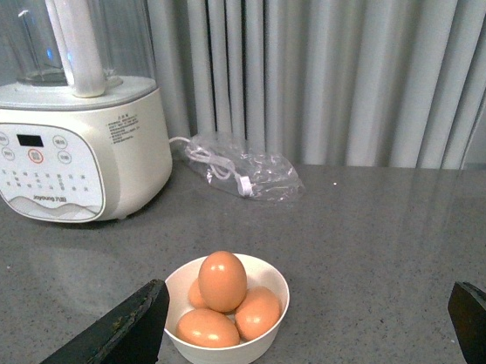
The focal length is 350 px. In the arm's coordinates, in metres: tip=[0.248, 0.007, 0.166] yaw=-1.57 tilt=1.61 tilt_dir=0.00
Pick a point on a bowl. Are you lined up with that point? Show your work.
Bowl: pixel (257, 349)
Spot straight below the gripper: below the image
Gap right in the image ~ -0.024 m
Gap up in the image ~ 0.123 m
Image right, in the arm's axes = (cos(yaw), sin(yaw)) = (cos(-1.57), sin(-1.57)) = (0.001, -1.000)
Image up, in the arm's axes = (-sin(yaw), cos(yaw)) = (1.000, 0.001)
Move = gap right * image right + gap up * image up = -0.024 * (0.001, -1.000) + 0.123 * (1.000, 0.001) = (0.123, 0.024) m
Target = tip + move = (0.248, 0.007) + (0.123, 0.024) = (0.371, 0.031) m
Distance to move = sqrt(0.123**2 + 0.024**2) = 0.125 m
Lined up (within 0.02 m)? 0.125 >= 0.02, so no
